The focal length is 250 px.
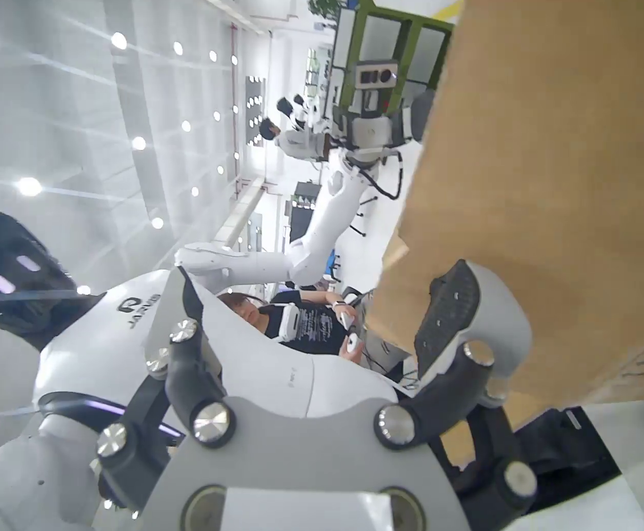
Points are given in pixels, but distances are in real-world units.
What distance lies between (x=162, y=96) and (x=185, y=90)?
0.662 meters

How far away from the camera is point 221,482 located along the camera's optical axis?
5.0 centimetres

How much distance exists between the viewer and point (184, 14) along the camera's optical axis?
13.218 ft

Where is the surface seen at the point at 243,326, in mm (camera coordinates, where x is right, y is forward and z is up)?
(-159, 488, -123)

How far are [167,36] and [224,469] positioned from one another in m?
6.252

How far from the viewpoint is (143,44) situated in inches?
136.24

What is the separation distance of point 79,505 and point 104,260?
4.538 meters

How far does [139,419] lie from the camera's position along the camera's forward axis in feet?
0.220

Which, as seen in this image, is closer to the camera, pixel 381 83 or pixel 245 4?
pixel 381 83

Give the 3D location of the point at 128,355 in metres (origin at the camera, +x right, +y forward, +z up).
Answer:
(-0.277, 0.336, -0.130)

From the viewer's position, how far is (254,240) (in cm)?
678.5

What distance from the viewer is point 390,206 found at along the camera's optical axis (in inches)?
100.26

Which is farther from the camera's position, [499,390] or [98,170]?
[98,170]

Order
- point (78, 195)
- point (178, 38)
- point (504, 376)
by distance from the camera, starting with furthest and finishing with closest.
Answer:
point (178, 38) → point (78, 195) → point (504, 376)

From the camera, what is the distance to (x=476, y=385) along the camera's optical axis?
2.57 inches

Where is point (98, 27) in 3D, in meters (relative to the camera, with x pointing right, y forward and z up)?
(-3.094, 2.776, 3.293)

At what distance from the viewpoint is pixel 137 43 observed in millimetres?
3367

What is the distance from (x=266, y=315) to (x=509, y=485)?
1.102m

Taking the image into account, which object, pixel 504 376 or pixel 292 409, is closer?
pixel 504 376

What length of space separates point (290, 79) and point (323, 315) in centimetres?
654.6

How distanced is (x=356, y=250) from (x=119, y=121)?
416.8 cm

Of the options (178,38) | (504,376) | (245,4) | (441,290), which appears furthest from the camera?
(245,4)

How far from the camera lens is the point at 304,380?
455 mm
